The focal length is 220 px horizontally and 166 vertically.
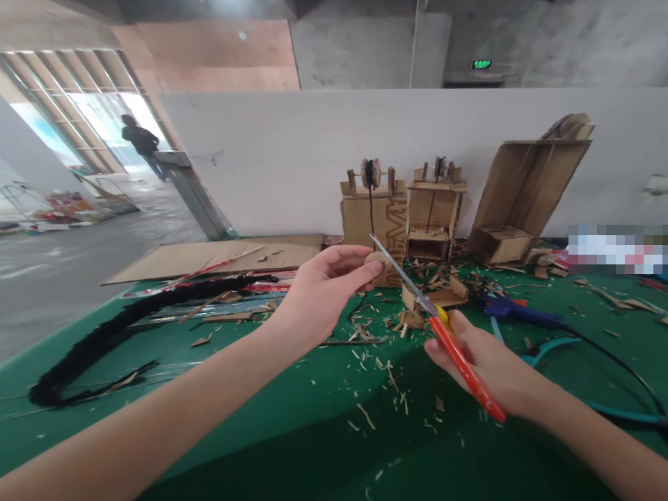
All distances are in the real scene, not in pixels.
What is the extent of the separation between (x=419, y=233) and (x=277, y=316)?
366mm

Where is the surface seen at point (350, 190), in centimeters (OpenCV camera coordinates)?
(2.4, -10.5, 28.9)

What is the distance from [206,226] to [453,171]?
619 millimetres

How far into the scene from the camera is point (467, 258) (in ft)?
1.520

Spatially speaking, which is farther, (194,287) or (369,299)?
(194,287)

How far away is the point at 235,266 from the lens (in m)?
0.511

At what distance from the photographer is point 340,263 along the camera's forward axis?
0.793 ft

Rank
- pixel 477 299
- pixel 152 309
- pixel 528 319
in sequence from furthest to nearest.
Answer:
pixel 152 309 → pixel 477 299 → pixel 528 319

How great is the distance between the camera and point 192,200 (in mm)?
601

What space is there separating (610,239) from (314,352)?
67.0cm

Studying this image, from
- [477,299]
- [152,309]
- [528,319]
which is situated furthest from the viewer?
[152,309]

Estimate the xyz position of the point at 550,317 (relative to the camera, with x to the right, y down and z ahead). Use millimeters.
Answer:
(311, 129, 263)

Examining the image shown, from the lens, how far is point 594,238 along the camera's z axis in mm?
397

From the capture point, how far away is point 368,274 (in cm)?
21.0

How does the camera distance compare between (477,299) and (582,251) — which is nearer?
(477,299)

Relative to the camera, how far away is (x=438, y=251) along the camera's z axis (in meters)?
0.466

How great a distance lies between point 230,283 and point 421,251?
0.390m

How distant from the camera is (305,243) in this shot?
586 millimetres

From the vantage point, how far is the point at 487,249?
1.418 feet

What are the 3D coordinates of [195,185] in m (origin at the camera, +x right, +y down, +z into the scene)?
(-0.318, -0.201, 0.584)

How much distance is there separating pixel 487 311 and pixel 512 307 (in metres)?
0.039

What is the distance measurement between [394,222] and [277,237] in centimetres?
41.1
